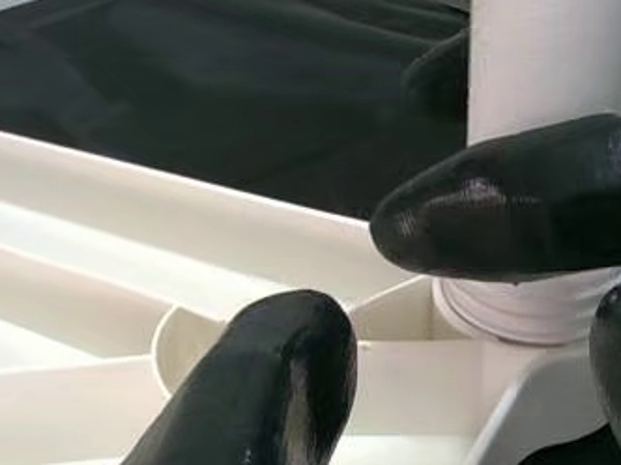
Depth reading at pixel (556, 267), in mm? Roughly is fine. Reply in plain English.
I'd estimate 122 millimeters.
Distance of pixel (397, 303) from the lens, in mm? Roughly is fine. Reply in plain English.
Approximately 180 millimeters.
is the camera less than 200 millimeters away from pixel (266, 454)
yes
depth from camera for pixel (86, 273)
Measure in mm. Roughly is fine. Reply in plain English.
Close to 214 millimeters.
For pixel (159, 217) and pixel (552, 122), which is farther from the camera? Reply in plain English.
Pixel (159, 217) is the more distant one.
